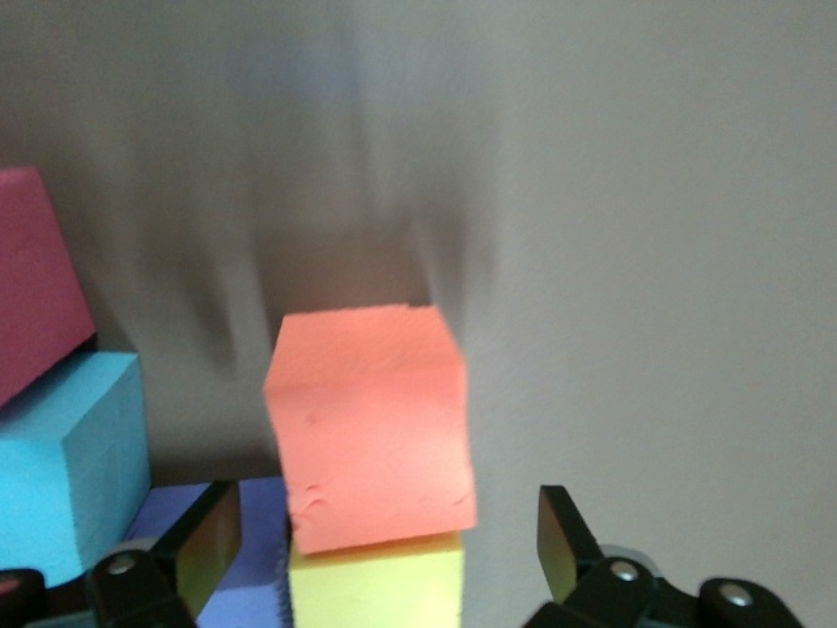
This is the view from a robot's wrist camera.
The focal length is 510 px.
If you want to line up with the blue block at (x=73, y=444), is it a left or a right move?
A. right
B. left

B

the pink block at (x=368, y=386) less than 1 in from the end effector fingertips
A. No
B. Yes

A

